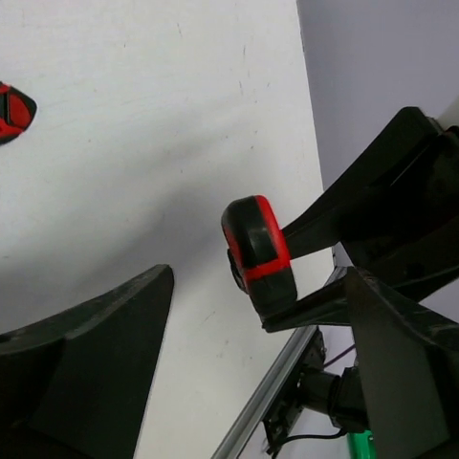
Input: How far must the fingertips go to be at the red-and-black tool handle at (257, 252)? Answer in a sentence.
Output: The gap between the jaw tips and the red-and-black tool handle at (257, 252) is about 3.5 centimetres.
